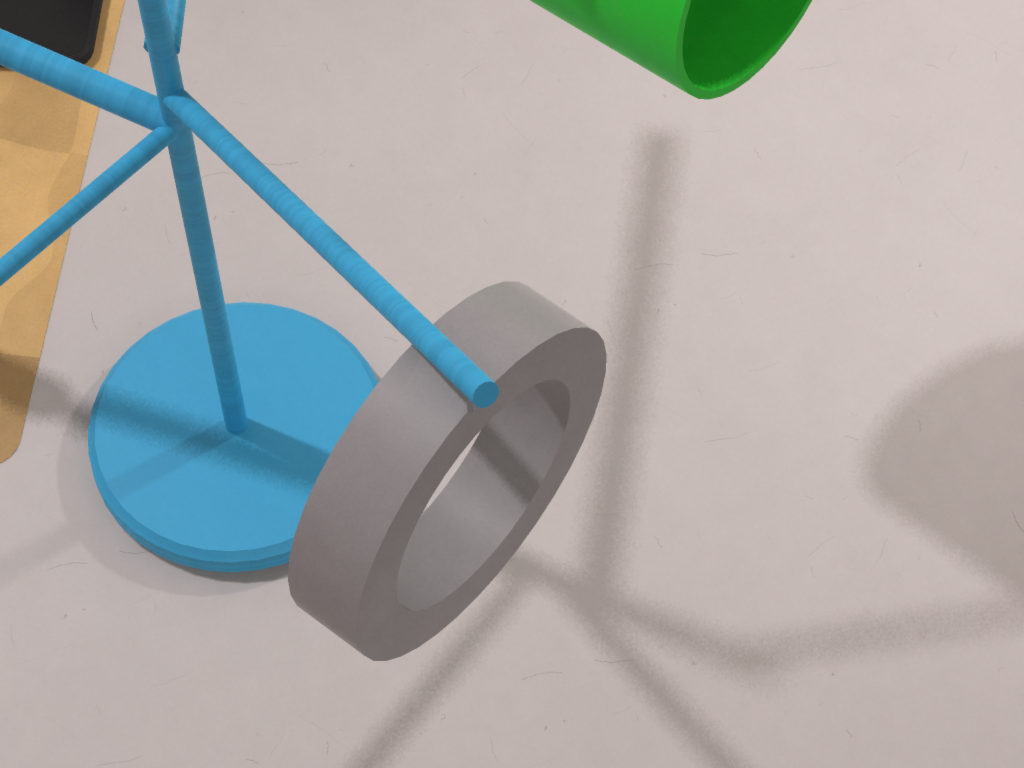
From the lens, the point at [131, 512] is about 0.974 meters away.
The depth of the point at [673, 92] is 1.085 meters.
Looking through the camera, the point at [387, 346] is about 1.025 meters away.
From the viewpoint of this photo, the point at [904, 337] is 1.025 meters away.
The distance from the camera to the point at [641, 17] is 0.767 meters.
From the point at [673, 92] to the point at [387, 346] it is 0.165 meters.
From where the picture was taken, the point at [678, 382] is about 1.016 meters away.
